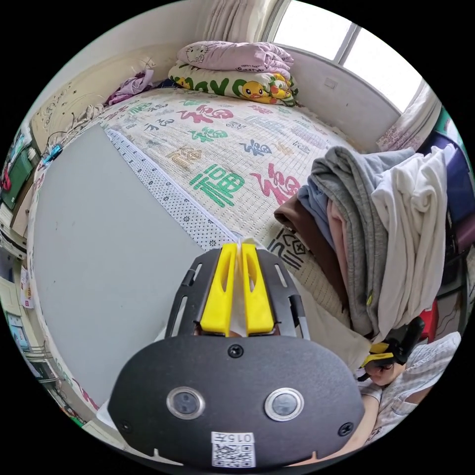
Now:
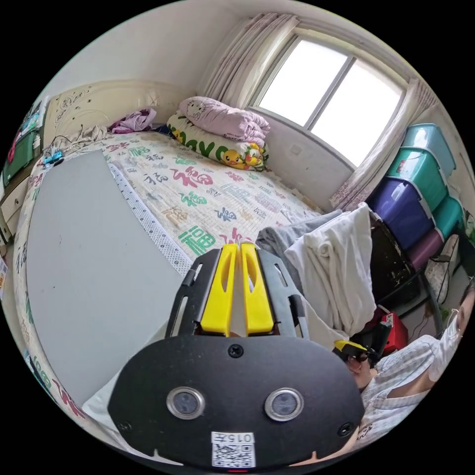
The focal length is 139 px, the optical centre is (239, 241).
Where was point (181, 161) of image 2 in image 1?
[191, 102]
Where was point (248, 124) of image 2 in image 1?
[266, 53]
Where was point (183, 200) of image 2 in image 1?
[195, 137]
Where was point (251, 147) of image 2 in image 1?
[275, 77]
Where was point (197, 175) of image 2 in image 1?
[212, 111]
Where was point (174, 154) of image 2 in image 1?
[181, 99]
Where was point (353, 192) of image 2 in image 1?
[402, 138]
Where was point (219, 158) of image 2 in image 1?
[237, 93]
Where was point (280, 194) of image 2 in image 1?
[321, 130]
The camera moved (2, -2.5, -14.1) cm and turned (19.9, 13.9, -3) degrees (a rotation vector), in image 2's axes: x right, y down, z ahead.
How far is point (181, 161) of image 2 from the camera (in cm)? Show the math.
Same point in image 1: (191, 102)
Lens distortion: too large to triangulate
Depth ≈ 75.5 cm
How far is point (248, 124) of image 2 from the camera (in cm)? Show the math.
Same point in image 1: (266, 53)
Lens distortion: too large to triangulate
Depth ≈ 79.5 cm
